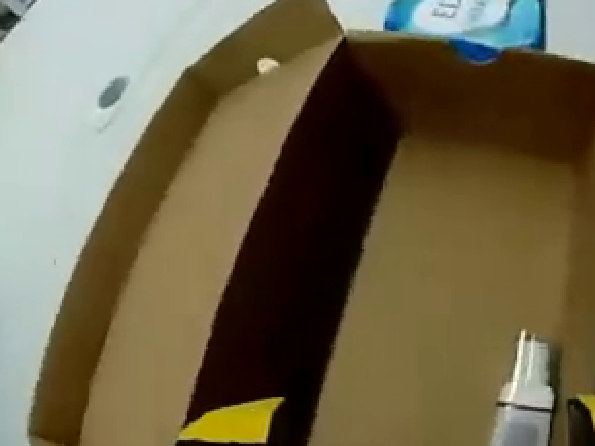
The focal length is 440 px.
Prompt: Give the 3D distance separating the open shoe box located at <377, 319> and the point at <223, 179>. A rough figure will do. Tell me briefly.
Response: About 116 millimeters.

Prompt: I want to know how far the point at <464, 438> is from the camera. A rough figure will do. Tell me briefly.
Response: Estimated at 197 millimeters.

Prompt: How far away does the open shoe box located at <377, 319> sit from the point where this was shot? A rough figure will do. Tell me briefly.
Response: Maybe 240 millimeters.

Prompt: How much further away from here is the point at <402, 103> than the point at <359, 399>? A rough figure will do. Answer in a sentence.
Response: My estimate is 35 millimeters.

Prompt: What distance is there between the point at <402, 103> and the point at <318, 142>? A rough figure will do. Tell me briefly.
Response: Roughly 71 millimeters in a straight line.

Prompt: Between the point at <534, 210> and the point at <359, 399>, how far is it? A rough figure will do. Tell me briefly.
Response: Just about 154 millimeters.

